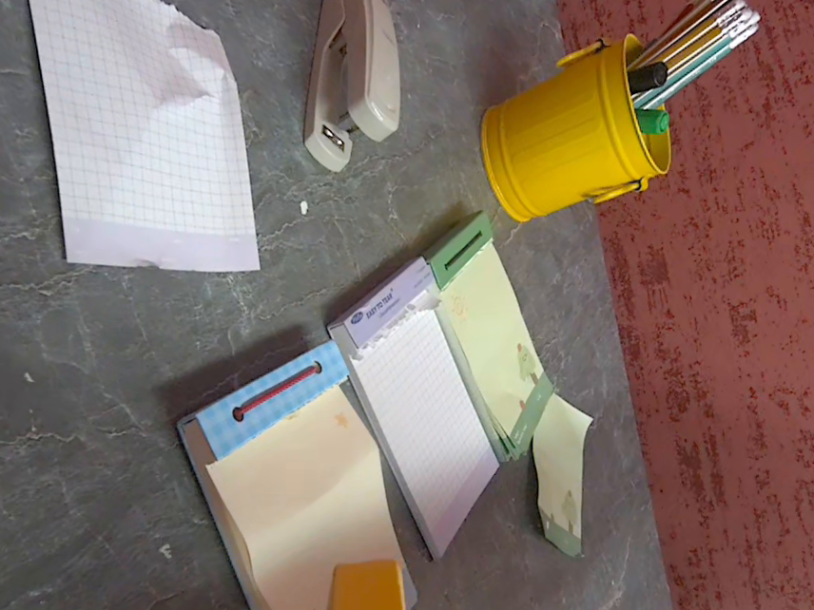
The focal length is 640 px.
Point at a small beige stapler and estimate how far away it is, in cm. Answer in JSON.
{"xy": [355, 96], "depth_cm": 33.0}
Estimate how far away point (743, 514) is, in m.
0.693
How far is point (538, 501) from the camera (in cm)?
48.5
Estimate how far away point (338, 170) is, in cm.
36.8
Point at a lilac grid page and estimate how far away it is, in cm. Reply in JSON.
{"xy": [140, 84], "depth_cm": 27.0}
